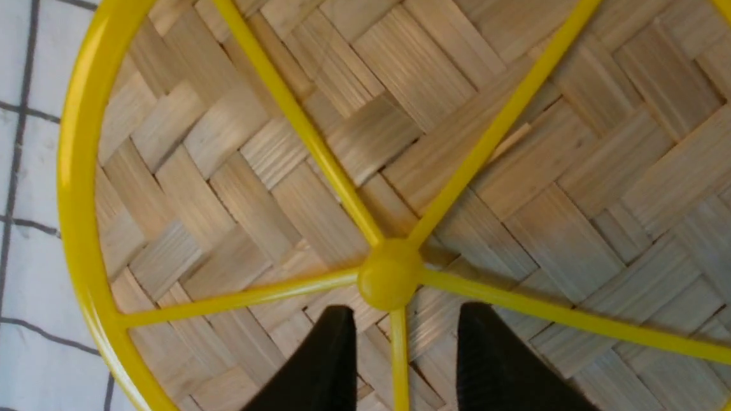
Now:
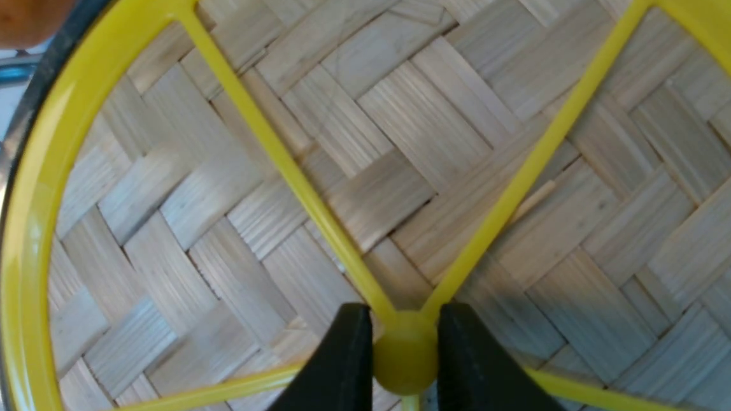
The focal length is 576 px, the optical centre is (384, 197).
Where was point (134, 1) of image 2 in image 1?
out of view
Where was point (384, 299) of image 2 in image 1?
moved
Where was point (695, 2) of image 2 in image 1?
out of view
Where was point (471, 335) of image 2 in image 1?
on the gripper
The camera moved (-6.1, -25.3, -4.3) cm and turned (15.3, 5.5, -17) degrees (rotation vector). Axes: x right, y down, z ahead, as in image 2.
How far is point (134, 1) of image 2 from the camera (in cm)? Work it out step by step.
Match in image 1: out of view, so can't triangulate
Depth by eye ≈ 16.1 cm
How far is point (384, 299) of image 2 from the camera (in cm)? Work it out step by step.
Match in image 1: it moved, so can't triangulate
Depth by eye ≈ 13.9 cm
